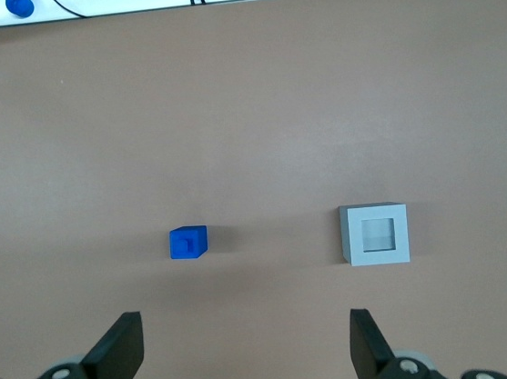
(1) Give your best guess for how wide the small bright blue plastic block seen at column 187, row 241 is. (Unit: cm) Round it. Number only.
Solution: 7
